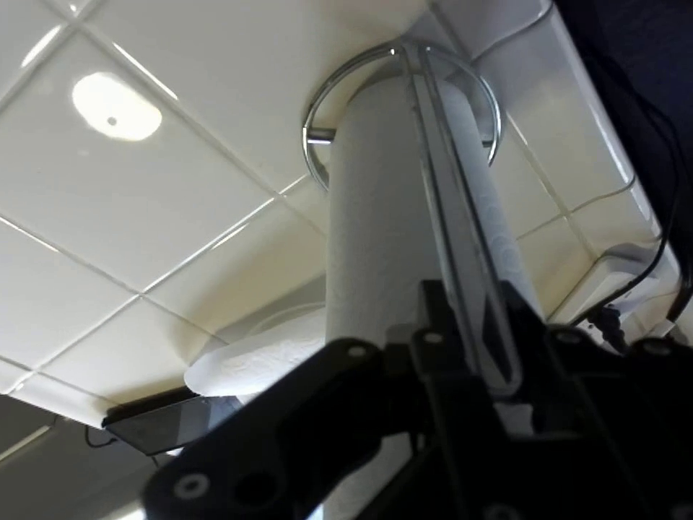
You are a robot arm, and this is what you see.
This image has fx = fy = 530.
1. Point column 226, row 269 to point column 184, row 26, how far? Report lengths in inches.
7.4 inches
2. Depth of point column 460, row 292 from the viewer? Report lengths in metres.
0.156 metres
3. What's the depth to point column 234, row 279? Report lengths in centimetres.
43.2 centimetres
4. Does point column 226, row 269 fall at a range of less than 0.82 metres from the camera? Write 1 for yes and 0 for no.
1
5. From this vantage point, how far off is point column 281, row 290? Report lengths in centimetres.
44.5 centimetres
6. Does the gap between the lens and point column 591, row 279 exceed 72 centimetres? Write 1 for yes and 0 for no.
0
